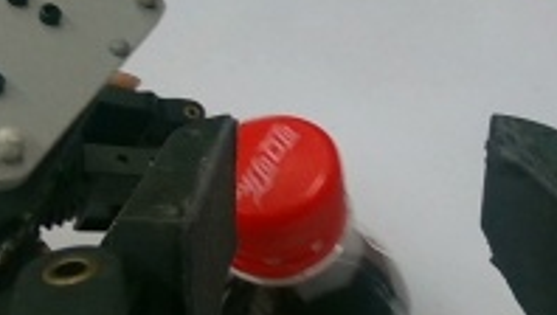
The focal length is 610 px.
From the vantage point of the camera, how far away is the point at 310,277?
0.449 feet

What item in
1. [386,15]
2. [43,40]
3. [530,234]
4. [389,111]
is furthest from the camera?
[386,15]

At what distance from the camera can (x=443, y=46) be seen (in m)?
0.433

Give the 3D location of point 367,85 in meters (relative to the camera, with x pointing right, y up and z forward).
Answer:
(0.061, 0.050, 0.416)

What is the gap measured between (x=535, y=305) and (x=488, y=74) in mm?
351

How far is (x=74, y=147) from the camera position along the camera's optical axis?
17.4 cm

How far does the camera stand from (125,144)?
0.628 feet

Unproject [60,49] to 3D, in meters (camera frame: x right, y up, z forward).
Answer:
(-0.043, 0.021, 0.121)

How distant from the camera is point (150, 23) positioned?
13.5 centimetres

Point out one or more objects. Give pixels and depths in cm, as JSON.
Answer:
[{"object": "cap", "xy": [282, 175], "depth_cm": 12.6}]

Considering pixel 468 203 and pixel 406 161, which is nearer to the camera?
pixel 468 203

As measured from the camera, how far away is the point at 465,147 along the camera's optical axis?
36.7 centimetres

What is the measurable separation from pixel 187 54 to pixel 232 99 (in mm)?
68

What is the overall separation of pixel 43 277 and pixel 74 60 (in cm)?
6.7

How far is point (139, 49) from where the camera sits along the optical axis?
1.567 feet

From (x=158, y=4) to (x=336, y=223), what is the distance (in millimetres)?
63

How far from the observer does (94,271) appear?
0.066 meters

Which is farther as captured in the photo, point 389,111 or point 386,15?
point 386,15
